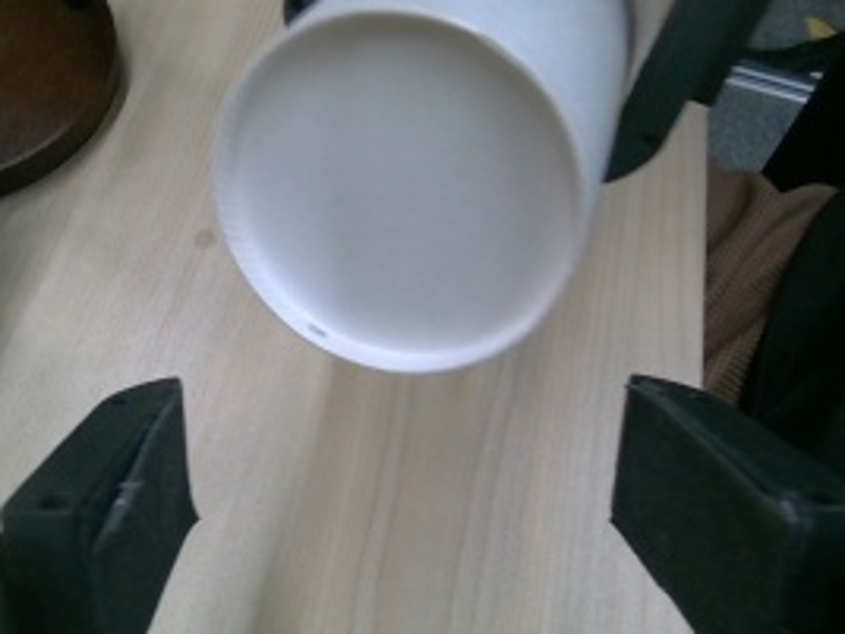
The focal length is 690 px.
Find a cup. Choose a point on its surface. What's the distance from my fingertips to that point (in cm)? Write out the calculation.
Where the fingertips would meet: at (396, 424), depth ~ 11.4 cm
Cup: at (424, 111), depth ~ 8.8 cm
Ahead = object depth - fingertip depth = 8.8 - 11.4 = -2.6 cm
Right of the fingertips ~ 0.2 cm
Down from the fingertips ~ -4.2 cm
Distance = sqrt(ahead**2 + right**2 + down**2) = sqrt((-2.6)**2 + 0.2**2 + (-4.2)**2) = 4.9 cm
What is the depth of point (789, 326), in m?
0.27
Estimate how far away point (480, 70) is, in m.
0.08
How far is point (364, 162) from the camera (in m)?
0.10
